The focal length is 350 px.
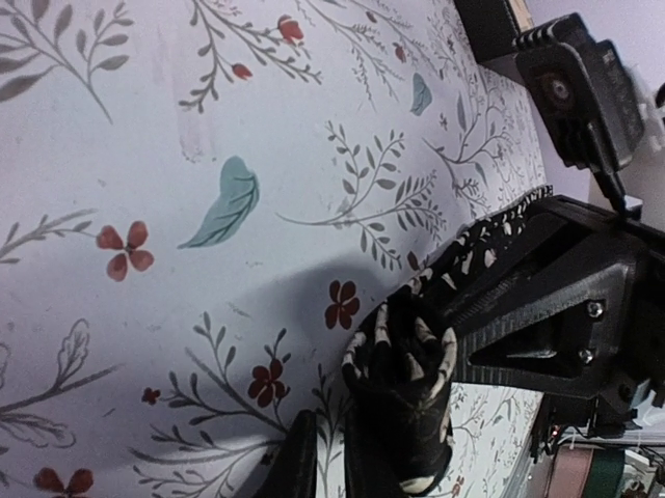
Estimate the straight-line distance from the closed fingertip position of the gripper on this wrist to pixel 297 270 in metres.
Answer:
0.05

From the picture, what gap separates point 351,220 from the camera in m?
0.12

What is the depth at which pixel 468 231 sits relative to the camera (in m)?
0.19

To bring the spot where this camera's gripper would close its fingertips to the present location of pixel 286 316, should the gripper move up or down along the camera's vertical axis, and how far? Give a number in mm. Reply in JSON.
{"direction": "up", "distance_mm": 32}

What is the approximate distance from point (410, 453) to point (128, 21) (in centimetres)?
12.7

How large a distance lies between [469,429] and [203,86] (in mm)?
226

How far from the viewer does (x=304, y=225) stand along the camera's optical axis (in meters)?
0.10

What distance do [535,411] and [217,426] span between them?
450 millimetres

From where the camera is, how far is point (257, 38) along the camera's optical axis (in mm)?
94

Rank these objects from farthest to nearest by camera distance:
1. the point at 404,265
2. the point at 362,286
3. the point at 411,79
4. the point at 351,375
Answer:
the point at 411,79, the point at 404,265, the point at 362,286, the point at 351,375

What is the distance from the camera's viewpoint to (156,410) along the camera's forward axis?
0.214ft

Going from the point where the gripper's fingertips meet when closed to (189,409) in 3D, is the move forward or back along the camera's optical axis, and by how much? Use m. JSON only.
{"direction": "back", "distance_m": 0.023}

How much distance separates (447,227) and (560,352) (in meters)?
0.09

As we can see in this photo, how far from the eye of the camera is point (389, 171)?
5.47 inches

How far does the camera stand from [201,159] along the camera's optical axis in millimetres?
80

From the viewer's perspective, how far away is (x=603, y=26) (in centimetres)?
41.0

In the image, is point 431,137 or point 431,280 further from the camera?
point 431,137

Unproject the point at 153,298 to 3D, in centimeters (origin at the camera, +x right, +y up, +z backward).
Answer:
(-3.7, -1.2, -6.8)

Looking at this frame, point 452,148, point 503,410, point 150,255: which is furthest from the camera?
point 503,410

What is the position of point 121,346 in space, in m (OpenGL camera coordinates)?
(-0.043, -0.021, -0.062)

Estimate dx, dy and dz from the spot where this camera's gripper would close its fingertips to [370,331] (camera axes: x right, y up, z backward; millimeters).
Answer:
(13, 24, -16)

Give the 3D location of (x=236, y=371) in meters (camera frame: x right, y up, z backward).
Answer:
(-0.023, -0.032, -0.081)

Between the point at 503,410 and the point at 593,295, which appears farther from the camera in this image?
the point at 503,410

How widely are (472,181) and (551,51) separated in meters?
0.13

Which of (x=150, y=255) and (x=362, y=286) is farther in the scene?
(x=362, y=286)

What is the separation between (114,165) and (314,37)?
85 millimetres

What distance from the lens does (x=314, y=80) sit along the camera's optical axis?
0.365ft
